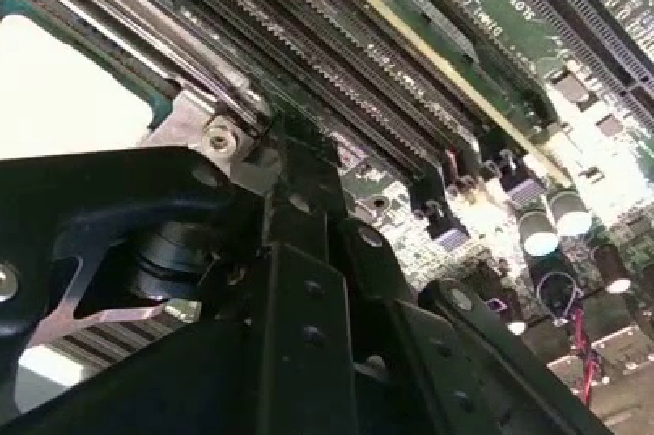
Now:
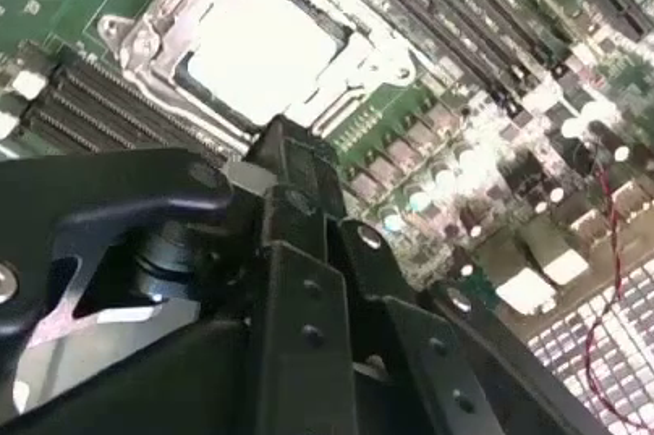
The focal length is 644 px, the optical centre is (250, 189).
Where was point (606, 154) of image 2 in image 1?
[596, 278]
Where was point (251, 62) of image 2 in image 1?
[29, 126]
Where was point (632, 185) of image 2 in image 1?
[632, 330]
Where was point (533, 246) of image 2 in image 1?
hidden
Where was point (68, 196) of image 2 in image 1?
on the gripper
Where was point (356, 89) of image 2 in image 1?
hidden
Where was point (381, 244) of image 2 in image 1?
on the gripper
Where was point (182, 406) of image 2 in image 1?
on the gripper
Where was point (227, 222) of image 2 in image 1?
on the gripper
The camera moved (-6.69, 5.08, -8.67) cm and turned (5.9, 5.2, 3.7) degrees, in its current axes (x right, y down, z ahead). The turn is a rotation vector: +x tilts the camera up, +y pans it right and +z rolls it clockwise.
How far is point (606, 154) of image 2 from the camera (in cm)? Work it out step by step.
In image 1: (596, 278)
Lens distortion: small
With the camera's turn undone = (596, 278) rotated by (-5.9, -5.2, -3.7) degrees = (536, 321)
Parallax in y = 321 − 154 = 167 px
Pixels from centre = 321 − 189 = 132 px
Depth = (focal length × move down − pixels from centre × move ahead) ÷ parallax = (644 × 5.08 − 132 × (-8.67)) ÷ 167 = (3271.52 − (-1144.44)) ÷ 167 = 4415.96 ÷ 167 = 26.4 cm
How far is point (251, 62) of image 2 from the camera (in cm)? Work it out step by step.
In image 1: (29, 126)
Lens distortion: small
With the camera's turn undone = (29, 126) rotated by (-5.9, -5.2, -3.7) degrees = (-39, 208)
Parallax in x = -39 − 251 = -290 px
Pixels from centre = -39 − 250 = -289 px
Depth = (focal length × move right − pixels from centre × move ahead) ÷ parallax = (644 × (-6.69) − (-289) × (-8.67)) ÷ (-290) = (-4308.36 − 2505.63) ÷ (-290) = -6813.99 ÷ (-290) = 23.5 cm
